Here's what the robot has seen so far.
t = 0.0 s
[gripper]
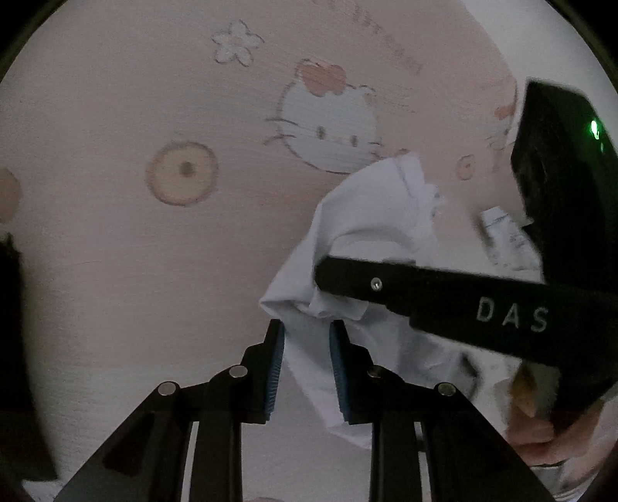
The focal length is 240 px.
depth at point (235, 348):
7.4 in
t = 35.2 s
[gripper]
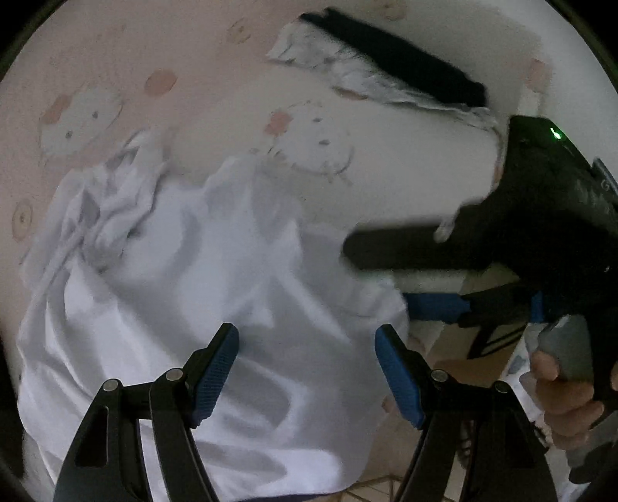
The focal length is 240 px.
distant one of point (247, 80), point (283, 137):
Point (247, 80)
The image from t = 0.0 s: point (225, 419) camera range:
2.0 in
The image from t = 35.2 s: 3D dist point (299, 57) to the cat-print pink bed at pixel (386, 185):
12.9 in
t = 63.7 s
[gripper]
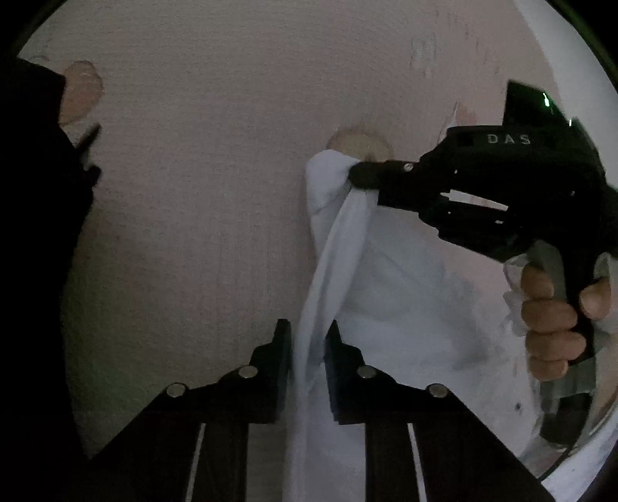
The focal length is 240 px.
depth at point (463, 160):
3.8 in
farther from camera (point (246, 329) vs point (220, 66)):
Point (220, 66)
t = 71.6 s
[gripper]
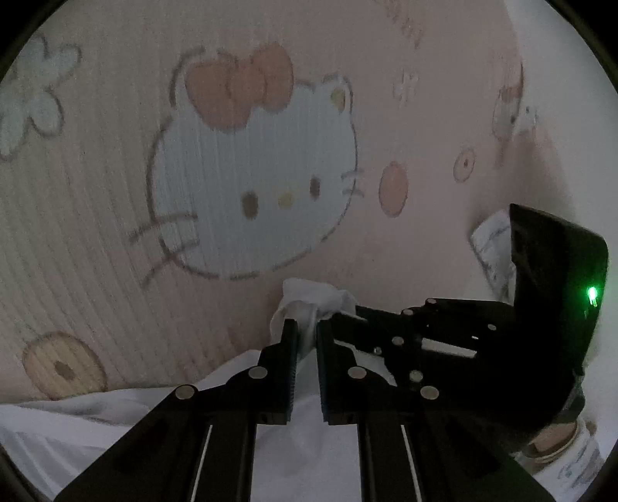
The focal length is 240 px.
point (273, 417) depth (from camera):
2.5 in
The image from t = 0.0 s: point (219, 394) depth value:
2.4 in
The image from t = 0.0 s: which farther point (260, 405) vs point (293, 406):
Point (293, 406)
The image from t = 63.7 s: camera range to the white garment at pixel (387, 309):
6.9 in
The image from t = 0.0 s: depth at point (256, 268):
8.4 in
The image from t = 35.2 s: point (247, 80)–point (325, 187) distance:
10.7 in
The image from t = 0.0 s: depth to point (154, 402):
2.1 in
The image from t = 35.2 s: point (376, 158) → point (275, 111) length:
5.3 in
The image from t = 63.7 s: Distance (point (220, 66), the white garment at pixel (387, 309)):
9.5 in
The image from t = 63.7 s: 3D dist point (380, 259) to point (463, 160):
3.8 in
